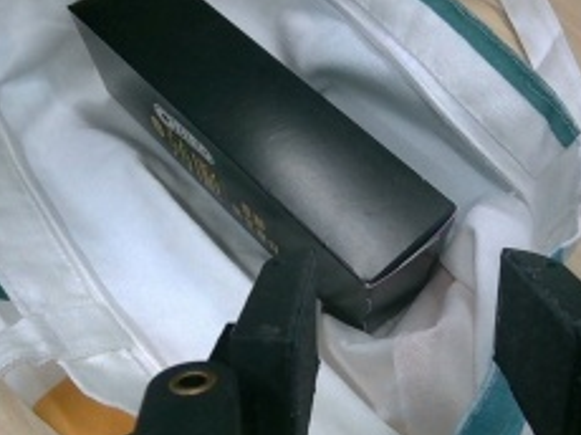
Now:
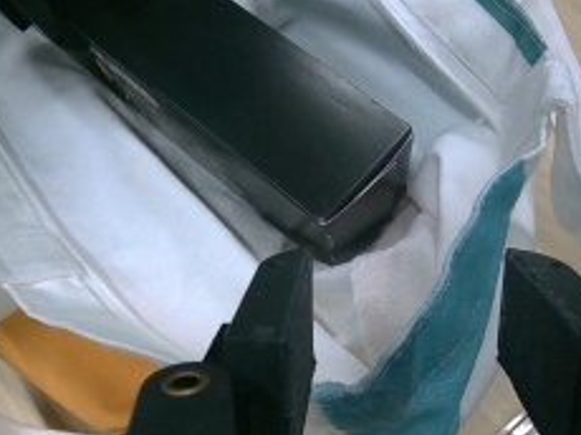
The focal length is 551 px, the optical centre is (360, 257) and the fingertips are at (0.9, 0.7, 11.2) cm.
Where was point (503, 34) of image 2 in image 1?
[537, 116]
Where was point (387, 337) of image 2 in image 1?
[429, 415]
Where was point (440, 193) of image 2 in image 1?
[477, 267]
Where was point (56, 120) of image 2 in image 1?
[101, 187]
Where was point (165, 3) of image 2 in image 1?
[216, 59]
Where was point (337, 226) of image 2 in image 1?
[378, 291]
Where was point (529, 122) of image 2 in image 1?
[565, 206]
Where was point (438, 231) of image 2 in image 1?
[475, 306]
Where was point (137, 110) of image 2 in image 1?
[185, 169]
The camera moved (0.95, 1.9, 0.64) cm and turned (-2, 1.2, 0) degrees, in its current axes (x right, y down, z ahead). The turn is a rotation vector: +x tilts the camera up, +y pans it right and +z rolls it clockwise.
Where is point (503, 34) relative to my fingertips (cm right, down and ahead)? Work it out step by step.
Same point in image 1: (537, 116)
Lens distortion: small
With the camera's turn undone = (537, 116) rotated by (2, -1.2, 0) degrees = (526, 96)
Shift in y = 96 - 34 = 62 px
Pixels from centre = 96 - 257 = -161 px
Depth = (focal length · move down - pixels from centre · move ahead) / shift = (551 · 1.9 - (-161) · 0.64) / 62 = (1046.9 - (-103.04)) / 62 = 1149.94 / 62 = 18.5 cm
Right of the camera = (x - centre x) · depth / focal length = (503 - 360) · 18.5 / 551 = 4.8 cm
Down from the camera = (y - centre y) · depth / focal length = (34 - 257) · 18.5 / 551 = -7.5 cm
From the fingertips = (right, down, depth) - fingertips = (4.8, -7.5, 18.5) - (0.9, 0.7, 11.2) = (3.9, -8.2, 7.3) cm
Would closing now pinch that exact spot? no
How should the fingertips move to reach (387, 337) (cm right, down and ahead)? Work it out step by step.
Same point in image 1: (429, 415)
Lens distortion: small
With the camera's turn undone = (429, 415) rotated by (2, -1.2, 0) degrees = (417, 394)
Shift in y = 394 - 337 = 57 px
Pixels from centre = 394 - 257 = 137 px
Depth = (focal length · move down - pixels from centre · move ahead) / shift = (551 · 1.9 - 137 · 0.64) / 57 = (1046.9 - 87.68) / 57 = 959.22 / 57 = 16.8 cm
Right of the camera = (x - centre x) · depth / focal length = (387 - 360) · 16.8 / 551 = 0.8 cm
Down from the camera = (y - centre y) · depth / focal length = (337 - 257) · 16.8 / 551 = 2.4 cm
From the fingertips = (right, down, depth) - fingertips = (0.8, 2.4, 16.8) - (0.9, 0.7, 11.2) = (-0.1, 1.7, 5.6) cm
Would closing now pinch that exact spot? no
